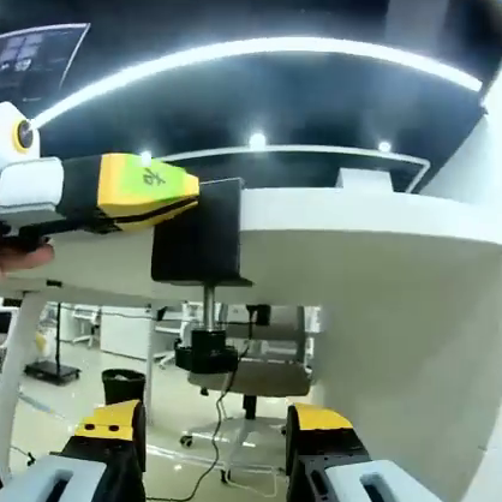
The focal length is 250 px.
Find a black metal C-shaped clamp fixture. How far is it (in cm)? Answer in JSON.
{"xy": [198, 251], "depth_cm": 12.8}
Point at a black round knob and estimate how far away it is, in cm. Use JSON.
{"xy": [208, 350], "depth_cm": 13.9}
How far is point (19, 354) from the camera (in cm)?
47.5
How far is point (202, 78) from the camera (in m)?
1.981
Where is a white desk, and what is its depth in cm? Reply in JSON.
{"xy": [388, 216], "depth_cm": 10.8}
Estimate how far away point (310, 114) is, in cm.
234.1
